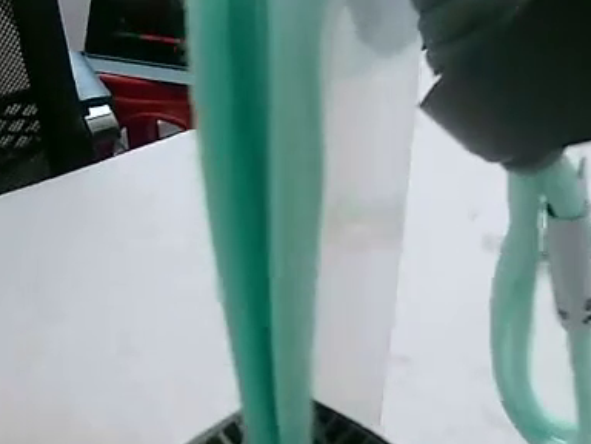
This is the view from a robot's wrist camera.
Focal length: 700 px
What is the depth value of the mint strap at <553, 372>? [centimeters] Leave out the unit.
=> 28.7
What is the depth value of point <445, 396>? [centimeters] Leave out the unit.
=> 26.9
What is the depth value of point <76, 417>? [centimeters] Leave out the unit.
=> 25.9
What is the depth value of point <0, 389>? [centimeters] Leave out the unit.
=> 26.8
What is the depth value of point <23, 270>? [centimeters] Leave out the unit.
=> 31.1
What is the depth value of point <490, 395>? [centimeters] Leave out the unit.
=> 27.1
